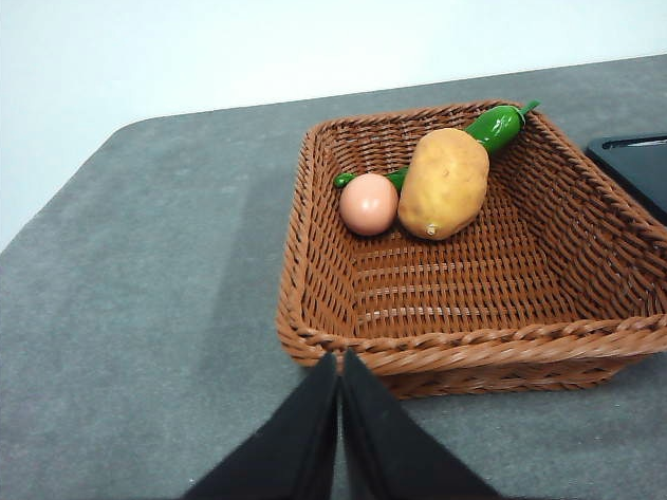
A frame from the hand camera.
How far into the scene is the surface at (586, 92), counting from the camera?
[A] 59.9 cm
[B] 22.6 cm
[C] 13.8 cm
[D] 36.8 cm
A
How far into the scene is the surface at (111, 331), counting from the camera?
[A] 32.1 cm
[B] 69.4 cm
A
How far into the scene is the surface at (249, 246), counting from the camera?
[A] 38.9 cm
[B] 26.3 cm
[C] 57.4 cm
[D] 84.8 cm
A
How far into the scene is the surface at (207, 278), counting from the camera?
[A] 35.8 cm
[B] 19.3 cm
[C] 10.4 cm
[D] 66.3 cm
A
